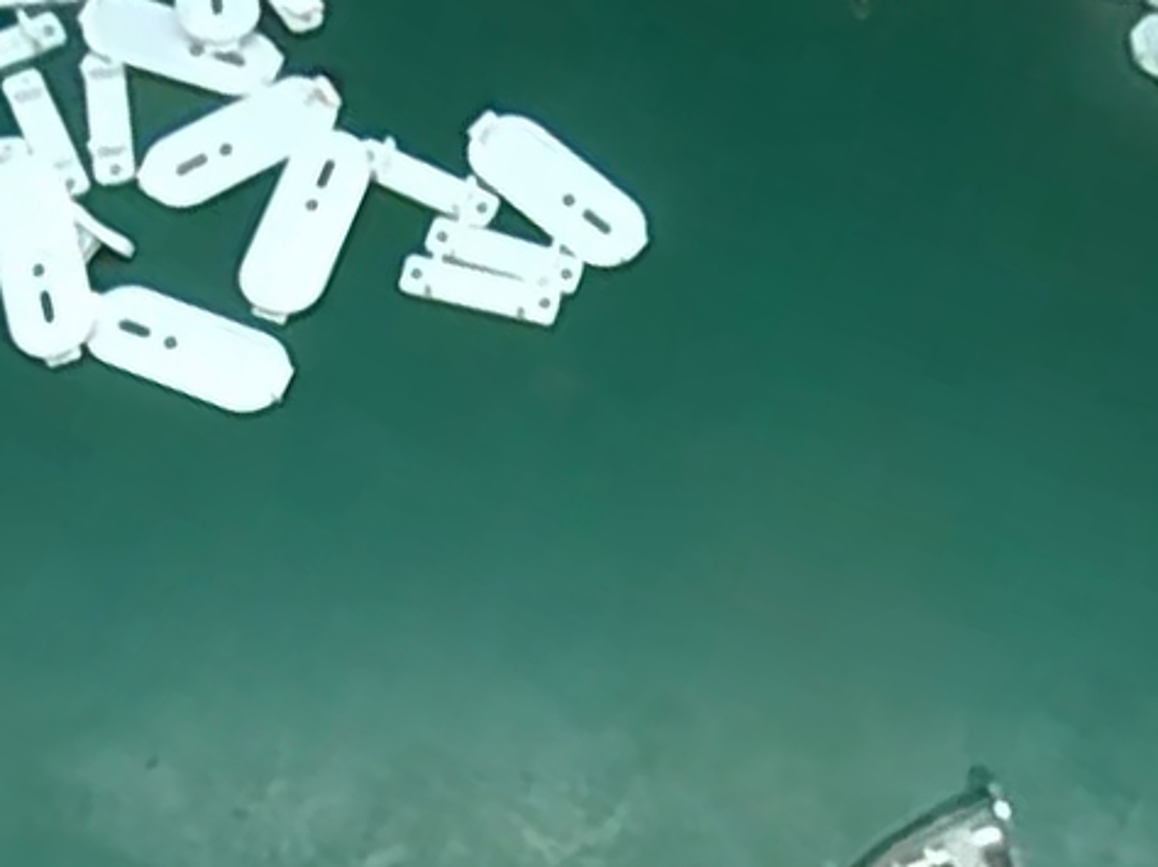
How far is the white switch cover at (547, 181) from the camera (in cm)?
36.5
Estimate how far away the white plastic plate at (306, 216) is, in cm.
36.1
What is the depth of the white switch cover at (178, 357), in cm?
35.0
